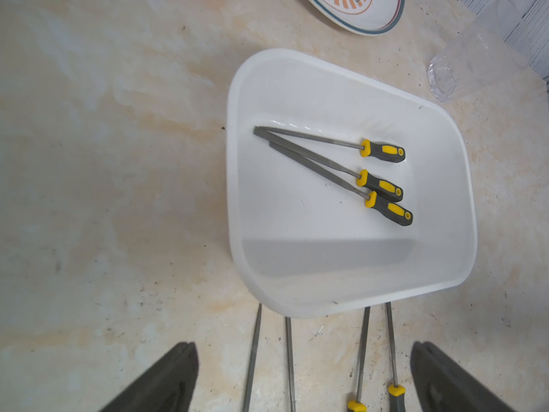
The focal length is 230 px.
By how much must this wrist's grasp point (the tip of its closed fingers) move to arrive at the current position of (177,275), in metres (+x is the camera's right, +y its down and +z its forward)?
(-0.077, -0.006, 0.077)

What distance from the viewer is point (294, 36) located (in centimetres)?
23.8

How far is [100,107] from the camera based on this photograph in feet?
0.548

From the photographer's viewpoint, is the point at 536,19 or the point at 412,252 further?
the point at 536,19

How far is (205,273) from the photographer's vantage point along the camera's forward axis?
177 mm

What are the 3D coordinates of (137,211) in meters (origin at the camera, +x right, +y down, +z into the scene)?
(-0.093, 0.004, 0.167)

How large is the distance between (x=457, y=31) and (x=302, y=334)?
515 mm

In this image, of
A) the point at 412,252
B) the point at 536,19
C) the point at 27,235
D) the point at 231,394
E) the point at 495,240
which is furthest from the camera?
the point at 536,19

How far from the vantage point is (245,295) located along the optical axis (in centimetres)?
18.7

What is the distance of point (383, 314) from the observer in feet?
0.785

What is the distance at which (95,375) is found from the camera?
147mm

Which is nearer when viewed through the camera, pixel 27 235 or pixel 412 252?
pixel 27 235

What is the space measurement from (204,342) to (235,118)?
14.7 cm

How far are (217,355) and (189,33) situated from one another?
0.237m

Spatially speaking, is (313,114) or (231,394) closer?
(231,394)

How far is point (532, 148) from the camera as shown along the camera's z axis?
1.492 feet

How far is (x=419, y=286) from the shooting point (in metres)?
0.183

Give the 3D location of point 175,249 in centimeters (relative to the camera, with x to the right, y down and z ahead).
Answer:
(-7.0, 2.9, 17.2)

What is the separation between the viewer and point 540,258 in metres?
0.410

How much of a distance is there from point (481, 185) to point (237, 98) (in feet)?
1.396

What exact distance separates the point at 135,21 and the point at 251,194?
0.144 meters

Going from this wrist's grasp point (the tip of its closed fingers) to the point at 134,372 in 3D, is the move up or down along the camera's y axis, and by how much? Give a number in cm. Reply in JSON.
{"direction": "down", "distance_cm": 4.7}

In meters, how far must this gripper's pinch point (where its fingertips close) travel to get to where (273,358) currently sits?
0.116

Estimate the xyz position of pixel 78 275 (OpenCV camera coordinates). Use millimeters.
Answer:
(-119, 40, 151)

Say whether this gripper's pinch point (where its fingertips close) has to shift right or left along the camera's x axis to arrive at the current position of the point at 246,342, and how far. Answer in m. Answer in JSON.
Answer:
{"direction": "left", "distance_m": 0.030}

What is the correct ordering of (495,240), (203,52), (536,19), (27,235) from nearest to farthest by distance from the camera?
(27,235) → (203,52) → (495,240) → (536,19)
